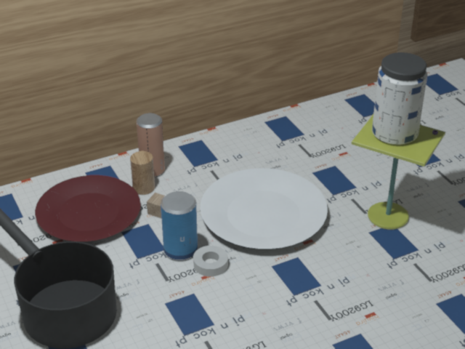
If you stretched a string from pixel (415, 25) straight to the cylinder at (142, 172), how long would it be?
Approx. 2.21 m.
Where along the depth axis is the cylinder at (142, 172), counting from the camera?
Approx. 1.82 m.
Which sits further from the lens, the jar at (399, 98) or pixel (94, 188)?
Pixel (94, 188).
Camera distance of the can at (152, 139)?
Approx. 1.84 m.
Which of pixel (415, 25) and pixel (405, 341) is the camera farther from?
Pixel (415, 25).
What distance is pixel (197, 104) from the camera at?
Approx. 2.36 m.
